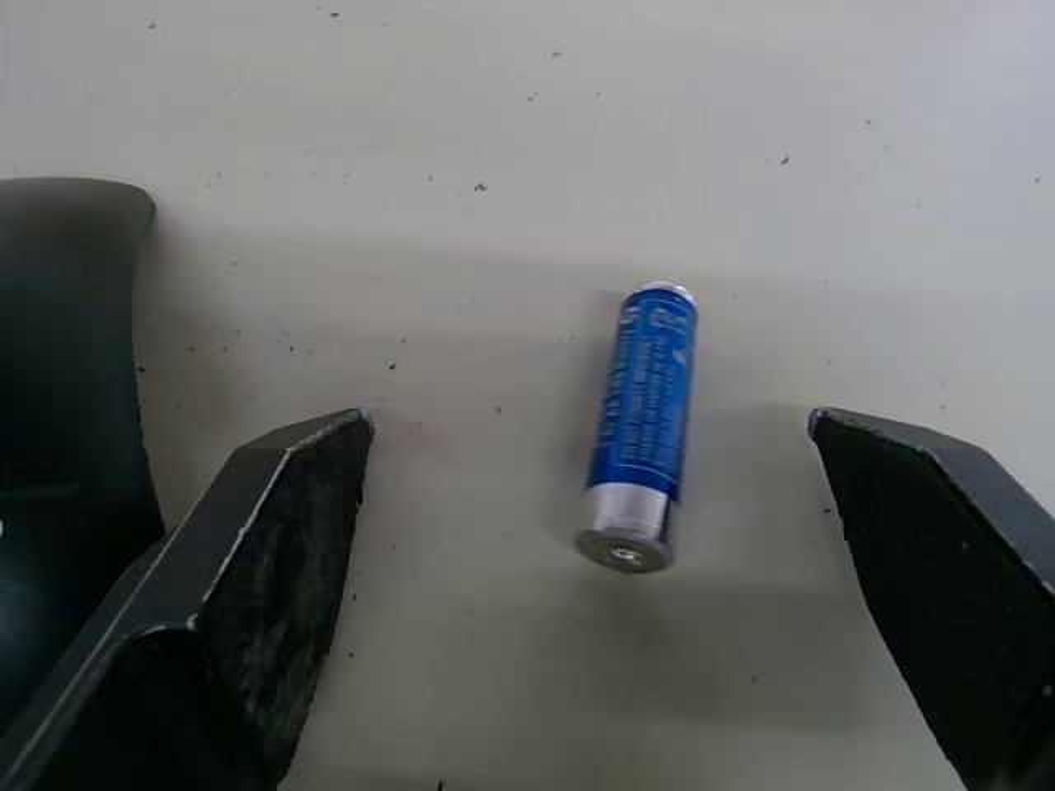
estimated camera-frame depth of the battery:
0.100 metres.
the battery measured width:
0.013 metres.
